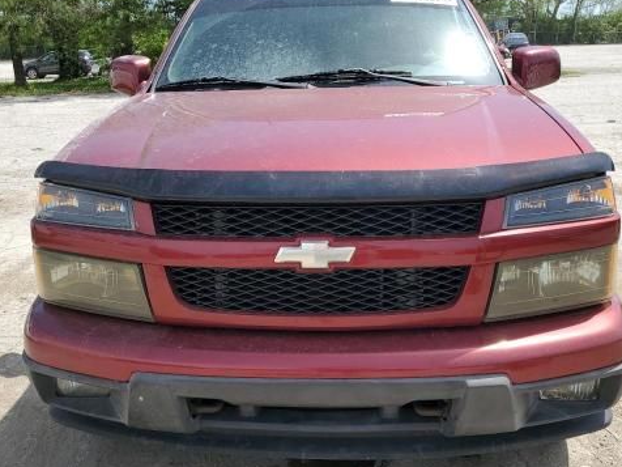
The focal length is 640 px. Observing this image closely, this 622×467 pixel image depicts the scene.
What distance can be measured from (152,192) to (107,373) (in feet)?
1.89

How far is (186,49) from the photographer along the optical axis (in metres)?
3.42

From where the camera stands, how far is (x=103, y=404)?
2.11 meters

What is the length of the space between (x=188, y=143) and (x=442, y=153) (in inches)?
33.2

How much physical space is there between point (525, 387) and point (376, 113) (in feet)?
3.58

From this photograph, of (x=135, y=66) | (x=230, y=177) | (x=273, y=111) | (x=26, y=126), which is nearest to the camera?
(x=230, y=177)

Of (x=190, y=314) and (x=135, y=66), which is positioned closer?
(x=190, y=314)

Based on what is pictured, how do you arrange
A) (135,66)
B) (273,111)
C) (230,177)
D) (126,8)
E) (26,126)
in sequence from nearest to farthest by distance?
(230,177)
(273,111)
(135,66)
(26,126)
(126,8)

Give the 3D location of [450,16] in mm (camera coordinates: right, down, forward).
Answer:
(734, -1145, 3390)

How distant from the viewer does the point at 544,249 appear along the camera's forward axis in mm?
1964

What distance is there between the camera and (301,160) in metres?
1.98

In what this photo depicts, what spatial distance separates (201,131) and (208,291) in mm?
603

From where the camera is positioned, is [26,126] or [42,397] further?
[26,126]

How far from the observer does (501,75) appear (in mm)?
2998

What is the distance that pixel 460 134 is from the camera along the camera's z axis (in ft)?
7.07

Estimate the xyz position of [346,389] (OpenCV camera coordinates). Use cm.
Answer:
(10, 45, 188)

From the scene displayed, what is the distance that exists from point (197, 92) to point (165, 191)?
116 cm

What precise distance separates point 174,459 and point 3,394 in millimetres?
1092

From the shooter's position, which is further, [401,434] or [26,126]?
[26,126]

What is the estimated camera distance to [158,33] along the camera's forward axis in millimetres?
23579

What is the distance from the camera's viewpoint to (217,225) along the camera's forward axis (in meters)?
1.97

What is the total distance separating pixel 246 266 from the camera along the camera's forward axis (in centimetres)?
195

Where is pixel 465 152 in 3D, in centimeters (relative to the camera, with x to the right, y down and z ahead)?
(49, -25, 202)
